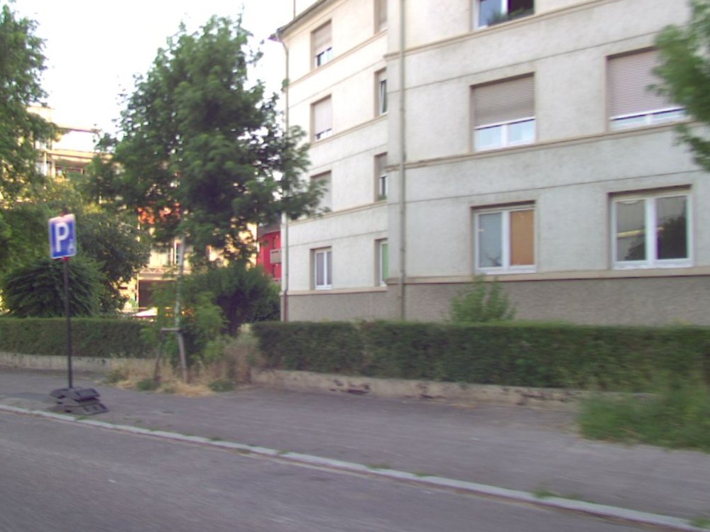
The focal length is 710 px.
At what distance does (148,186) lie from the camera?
1230 centimetres

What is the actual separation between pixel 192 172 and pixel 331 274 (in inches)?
686

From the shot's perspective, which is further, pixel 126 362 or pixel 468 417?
pixel 126 362

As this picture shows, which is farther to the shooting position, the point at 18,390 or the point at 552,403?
the point at 18,390

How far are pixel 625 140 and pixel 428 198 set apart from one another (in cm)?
472

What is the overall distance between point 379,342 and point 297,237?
1894 centimetres

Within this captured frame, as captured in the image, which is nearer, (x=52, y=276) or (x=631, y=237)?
(x=631, y=237)

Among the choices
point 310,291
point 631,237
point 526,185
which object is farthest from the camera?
point 310,291

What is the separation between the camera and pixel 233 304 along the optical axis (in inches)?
673

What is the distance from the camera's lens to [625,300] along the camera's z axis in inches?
651

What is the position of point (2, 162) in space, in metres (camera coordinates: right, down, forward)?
(-9.29, -2.70, 17.65)

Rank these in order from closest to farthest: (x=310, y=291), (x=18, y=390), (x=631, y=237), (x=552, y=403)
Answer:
1. (x=552, y=403)
2. (x=18, y=390)
3. (x=631, y=237)
4. (x=310, y=291)

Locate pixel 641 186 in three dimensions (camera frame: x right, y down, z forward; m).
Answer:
(6.07, -1.65, 16.52)

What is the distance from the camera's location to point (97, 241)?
35997mm

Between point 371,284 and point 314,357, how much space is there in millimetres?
13825

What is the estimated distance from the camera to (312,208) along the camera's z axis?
12296mm

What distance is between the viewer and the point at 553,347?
10243mm

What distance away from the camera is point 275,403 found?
1098 cm

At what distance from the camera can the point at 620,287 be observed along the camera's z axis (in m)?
16.6

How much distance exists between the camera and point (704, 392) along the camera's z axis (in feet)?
30.6

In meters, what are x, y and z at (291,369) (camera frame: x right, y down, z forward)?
(-1.17, 1.83, 12.78)

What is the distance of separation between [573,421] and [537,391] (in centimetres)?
72

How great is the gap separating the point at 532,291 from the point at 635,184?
3.14m
